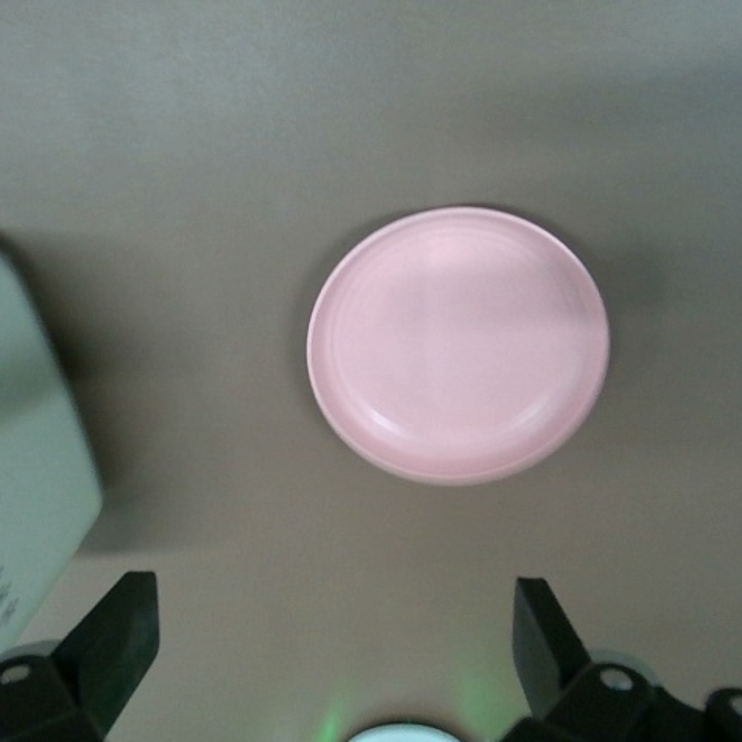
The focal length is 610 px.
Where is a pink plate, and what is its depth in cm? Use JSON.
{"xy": [459, 334], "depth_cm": 41.5}
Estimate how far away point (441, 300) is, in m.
0.40
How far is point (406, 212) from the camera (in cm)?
38.2
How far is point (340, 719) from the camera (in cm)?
60.7
